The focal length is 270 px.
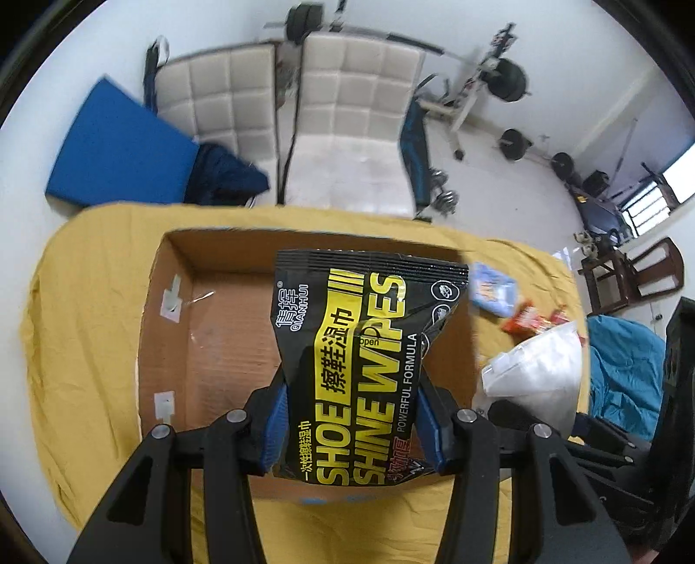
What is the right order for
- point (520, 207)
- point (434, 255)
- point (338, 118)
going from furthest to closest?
point (520, 207) → point (338, 118) → point (434, 255)

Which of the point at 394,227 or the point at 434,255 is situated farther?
the point at 394,227

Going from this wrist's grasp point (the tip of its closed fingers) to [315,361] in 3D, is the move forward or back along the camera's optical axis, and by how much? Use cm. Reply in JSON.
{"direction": "back", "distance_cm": 3.6}

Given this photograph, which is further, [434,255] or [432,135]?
[432,135]

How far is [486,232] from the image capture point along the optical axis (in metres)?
1.37

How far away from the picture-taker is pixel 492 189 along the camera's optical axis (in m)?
1.52

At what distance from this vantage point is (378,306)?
9.7 cm

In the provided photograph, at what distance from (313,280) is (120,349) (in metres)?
0.30

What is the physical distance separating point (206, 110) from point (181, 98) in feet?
0.30

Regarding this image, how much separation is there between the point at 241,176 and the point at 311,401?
723mm

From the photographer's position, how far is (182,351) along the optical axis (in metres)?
0.24

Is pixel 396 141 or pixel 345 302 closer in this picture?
pixel 345 302

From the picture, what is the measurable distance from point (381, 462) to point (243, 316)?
227mm

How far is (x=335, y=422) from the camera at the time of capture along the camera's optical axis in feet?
0.31

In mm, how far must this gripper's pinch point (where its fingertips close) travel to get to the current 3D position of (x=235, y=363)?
181

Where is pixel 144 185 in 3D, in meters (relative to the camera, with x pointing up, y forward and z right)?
(0.269, 0.473, -0.493)

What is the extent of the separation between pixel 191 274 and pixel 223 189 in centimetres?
46.6

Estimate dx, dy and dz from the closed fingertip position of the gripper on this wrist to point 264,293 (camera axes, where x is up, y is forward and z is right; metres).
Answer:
(0.036, 0.158, -0.092)

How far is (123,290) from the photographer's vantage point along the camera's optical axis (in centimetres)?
25.4

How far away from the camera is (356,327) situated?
9.5 cm

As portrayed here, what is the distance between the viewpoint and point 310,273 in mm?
99

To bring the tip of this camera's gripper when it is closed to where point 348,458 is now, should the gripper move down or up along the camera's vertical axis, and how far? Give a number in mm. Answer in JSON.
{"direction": "down", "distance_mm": 32}

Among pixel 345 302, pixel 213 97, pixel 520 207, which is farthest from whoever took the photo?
pixel 520 207

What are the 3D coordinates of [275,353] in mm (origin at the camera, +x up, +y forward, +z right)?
(-62, 272, -76)

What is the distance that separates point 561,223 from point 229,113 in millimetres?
2406

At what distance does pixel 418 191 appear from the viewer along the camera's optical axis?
3.936ft

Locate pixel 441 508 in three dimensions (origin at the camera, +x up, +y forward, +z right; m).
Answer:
(-0.281, 0.251, 0.124)
